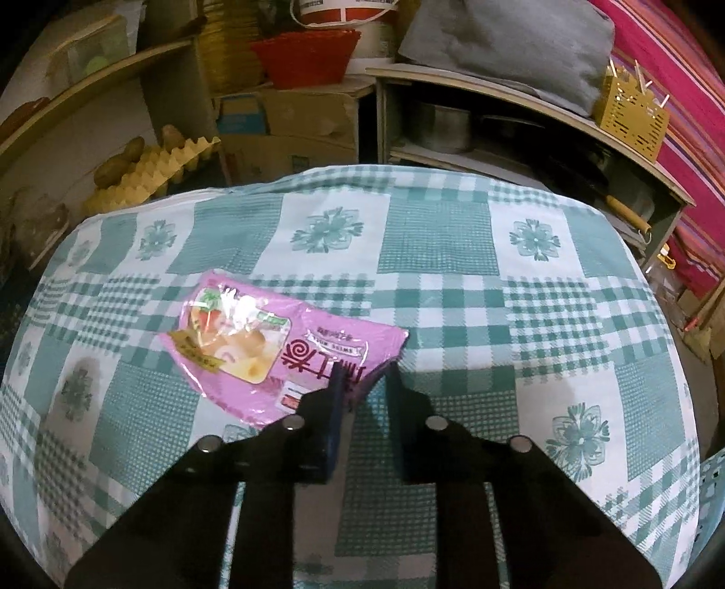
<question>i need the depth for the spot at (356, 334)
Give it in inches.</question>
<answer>5.1</answer>
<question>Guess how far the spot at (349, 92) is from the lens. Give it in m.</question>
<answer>0.379</answer>
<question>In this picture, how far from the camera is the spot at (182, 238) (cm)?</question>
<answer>19.1</answer>
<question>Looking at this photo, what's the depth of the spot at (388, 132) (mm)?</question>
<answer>527</answer>
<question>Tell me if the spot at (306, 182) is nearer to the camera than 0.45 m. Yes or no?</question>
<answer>yes</answer>
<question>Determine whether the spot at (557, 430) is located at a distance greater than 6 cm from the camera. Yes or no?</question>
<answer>yes</answer>
